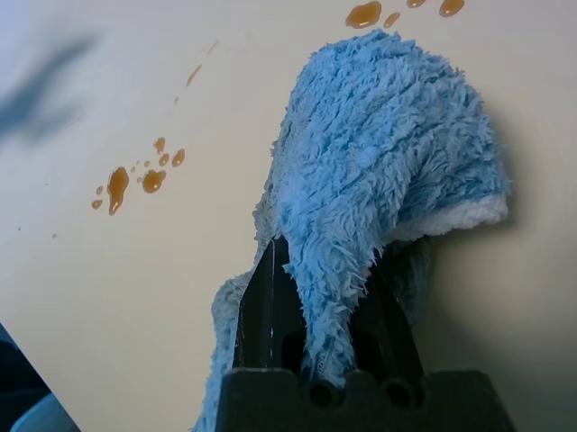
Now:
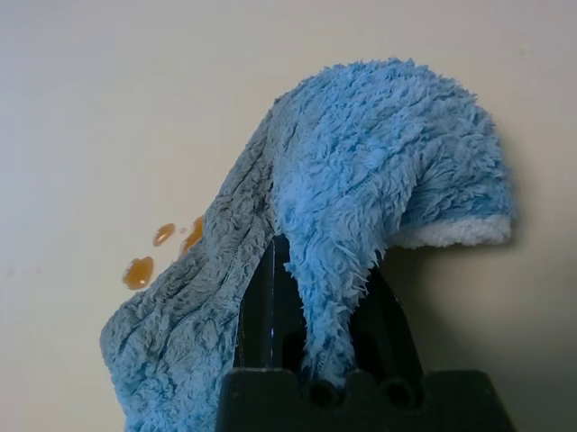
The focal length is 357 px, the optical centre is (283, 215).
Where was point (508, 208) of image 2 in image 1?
moved
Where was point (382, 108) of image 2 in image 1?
moved
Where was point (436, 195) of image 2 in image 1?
moved
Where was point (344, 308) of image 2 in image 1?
on the gripper
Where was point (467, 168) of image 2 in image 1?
moved
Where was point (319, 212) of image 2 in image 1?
moved
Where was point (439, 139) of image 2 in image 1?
moved
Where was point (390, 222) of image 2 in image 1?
on the gripper
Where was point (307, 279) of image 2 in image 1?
moved
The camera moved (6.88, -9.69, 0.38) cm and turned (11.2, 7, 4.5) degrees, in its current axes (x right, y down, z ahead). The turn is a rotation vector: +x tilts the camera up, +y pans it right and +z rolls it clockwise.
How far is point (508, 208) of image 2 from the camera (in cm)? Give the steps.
Same point in image 1: it moved, so can't triangulate
Estimated depth ≈ 10.4 cm
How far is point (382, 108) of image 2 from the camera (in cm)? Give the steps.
Same point in image 1: it moved, so can't triangulate
Estimated depth ≈ 9.8 cm
